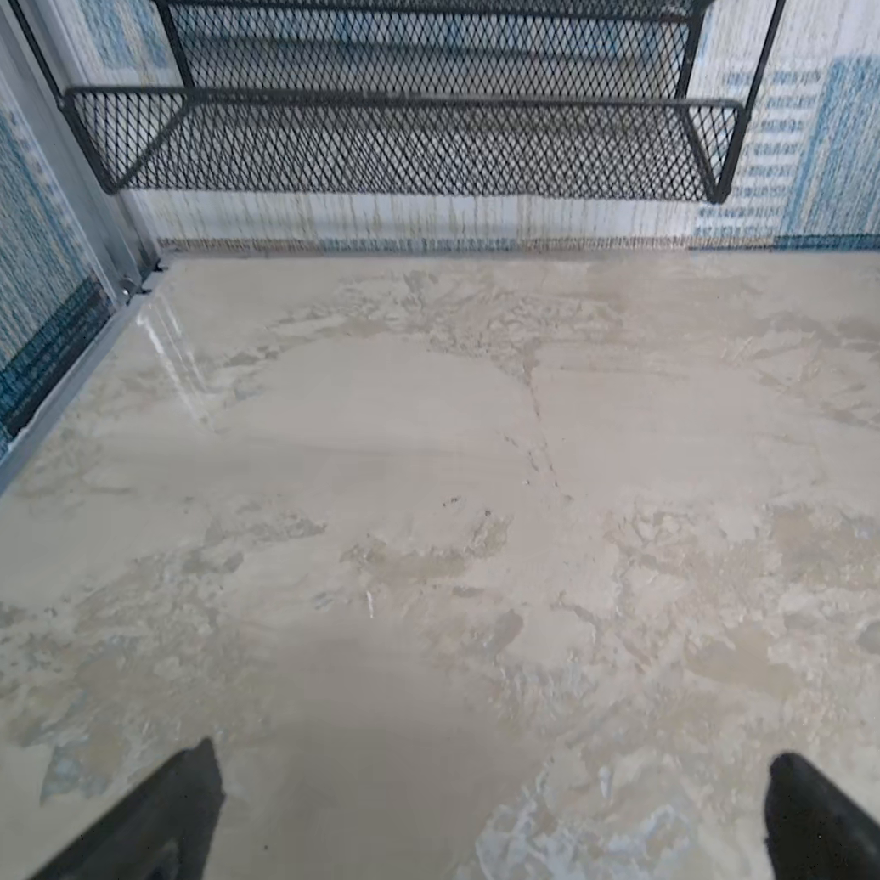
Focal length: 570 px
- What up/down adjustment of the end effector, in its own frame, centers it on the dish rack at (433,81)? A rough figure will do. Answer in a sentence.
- In the gripper frame, the vertical correction needed to align with the dish rack at (433,81) is 0.13 meters up.
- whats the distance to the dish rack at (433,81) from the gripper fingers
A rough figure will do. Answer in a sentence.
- Distance from the claw tips to the dish rack at (433,81) is estimated at 0.38 meters.
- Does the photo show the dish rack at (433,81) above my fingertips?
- Yes.
